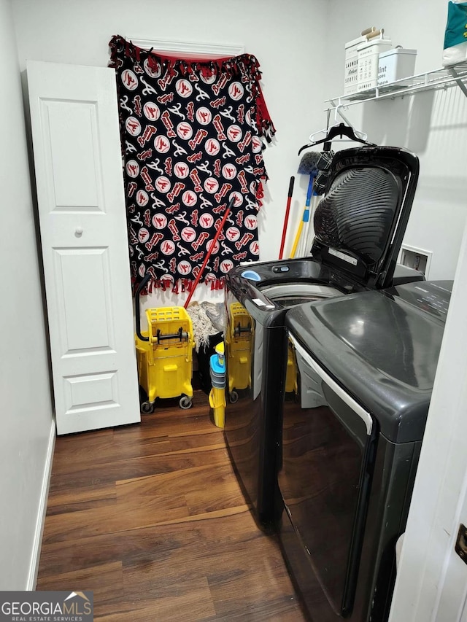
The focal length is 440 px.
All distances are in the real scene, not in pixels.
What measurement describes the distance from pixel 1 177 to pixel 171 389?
1.53 metres

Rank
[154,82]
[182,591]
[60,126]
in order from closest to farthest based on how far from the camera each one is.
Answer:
[182,591] → [60,126] → [154,82]

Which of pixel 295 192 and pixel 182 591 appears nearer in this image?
pixel 182 591

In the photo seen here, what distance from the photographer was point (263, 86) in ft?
9.36

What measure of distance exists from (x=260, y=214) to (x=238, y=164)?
37 cm

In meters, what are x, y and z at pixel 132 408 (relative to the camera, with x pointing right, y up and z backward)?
(-0.60, -0.58, -2.59)

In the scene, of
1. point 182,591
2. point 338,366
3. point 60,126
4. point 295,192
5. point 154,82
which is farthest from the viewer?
point 295,192

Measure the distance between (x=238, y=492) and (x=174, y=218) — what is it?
66.9 inches

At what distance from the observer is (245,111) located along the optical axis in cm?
281

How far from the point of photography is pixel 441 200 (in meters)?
1.93

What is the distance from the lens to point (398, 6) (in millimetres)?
2115

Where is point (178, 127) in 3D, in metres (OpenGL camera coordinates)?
(-0.34, 1.13, -2.72)

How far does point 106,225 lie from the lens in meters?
2.34

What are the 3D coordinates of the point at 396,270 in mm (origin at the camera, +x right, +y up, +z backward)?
(643, 158, -1734)

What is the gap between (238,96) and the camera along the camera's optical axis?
2775 mm

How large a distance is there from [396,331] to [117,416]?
1861mm

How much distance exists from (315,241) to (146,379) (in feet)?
4.55

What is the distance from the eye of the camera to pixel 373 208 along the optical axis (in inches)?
63.1

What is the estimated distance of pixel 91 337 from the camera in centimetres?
243

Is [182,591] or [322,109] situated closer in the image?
[182,591]

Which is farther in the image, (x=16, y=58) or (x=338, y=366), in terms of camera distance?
(x=16, y=58)

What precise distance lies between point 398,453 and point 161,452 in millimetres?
1689

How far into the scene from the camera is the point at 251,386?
1798 millimetres
